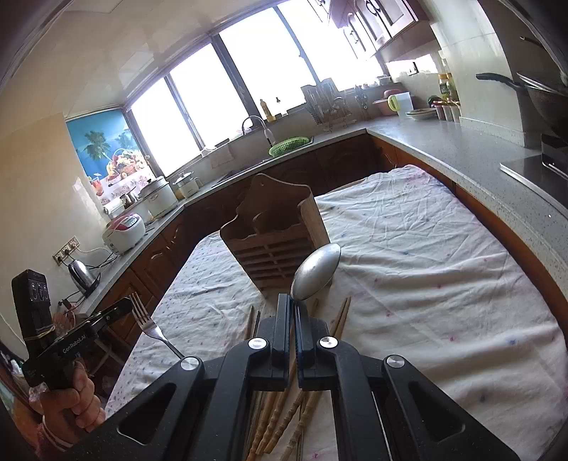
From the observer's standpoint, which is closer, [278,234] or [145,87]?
[278,234]

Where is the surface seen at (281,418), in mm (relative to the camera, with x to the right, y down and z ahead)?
(-7, 186, 176)

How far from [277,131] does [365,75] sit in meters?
0.964

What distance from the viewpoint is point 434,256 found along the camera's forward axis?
26.3cm

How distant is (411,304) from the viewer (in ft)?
0.747

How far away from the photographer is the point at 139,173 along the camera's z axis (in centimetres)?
172.0

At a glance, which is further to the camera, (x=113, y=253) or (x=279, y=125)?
(x=279, y=125)

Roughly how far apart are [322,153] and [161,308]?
1213 millimetres

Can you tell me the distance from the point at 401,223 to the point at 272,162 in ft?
3.558

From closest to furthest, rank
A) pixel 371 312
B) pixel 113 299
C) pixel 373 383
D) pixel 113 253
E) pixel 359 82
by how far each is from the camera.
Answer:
pixel 373 383, pixel 371 312, pixel 113 299, pixel 113 253, pixel 359 82

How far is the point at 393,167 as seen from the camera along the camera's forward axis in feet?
2.872

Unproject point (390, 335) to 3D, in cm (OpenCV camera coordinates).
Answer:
(11.5, 10.5, 21.1)

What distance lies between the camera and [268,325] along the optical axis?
0.321 ft

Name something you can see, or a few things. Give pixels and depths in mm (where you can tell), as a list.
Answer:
- metal spoon [315, 270]: 116 mm
- fork [148, 325]

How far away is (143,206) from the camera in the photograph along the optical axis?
1.500 meters

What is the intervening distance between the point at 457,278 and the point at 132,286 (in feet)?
4.194

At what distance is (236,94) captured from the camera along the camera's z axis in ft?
5.030

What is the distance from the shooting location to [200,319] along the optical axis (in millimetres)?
372
